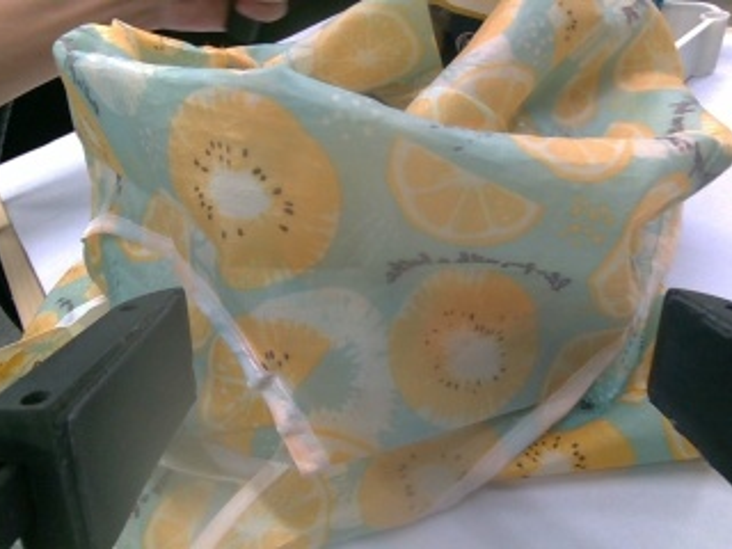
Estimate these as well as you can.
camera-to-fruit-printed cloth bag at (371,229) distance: 11.9 cm
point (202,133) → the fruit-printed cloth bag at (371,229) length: 4.3 cm
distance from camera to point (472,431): 15.5 cm
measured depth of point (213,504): 15.7 cm
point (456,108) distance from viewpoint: 13.4 cm
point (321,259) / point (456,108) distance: 5.5 cm
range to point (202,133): 10.1 cm
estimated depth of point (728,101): 30.6 cm
